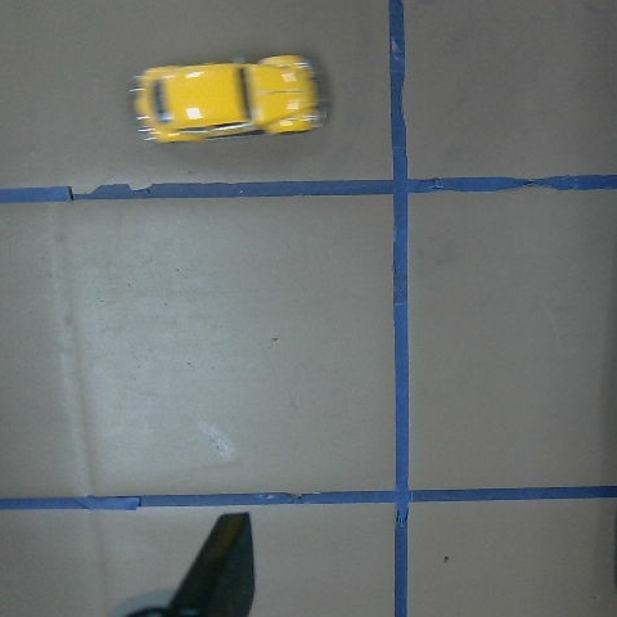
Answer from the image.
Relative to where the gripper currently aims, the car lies 3 inches left and 7 inches up.
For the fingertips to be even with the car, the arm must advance 10 inches.
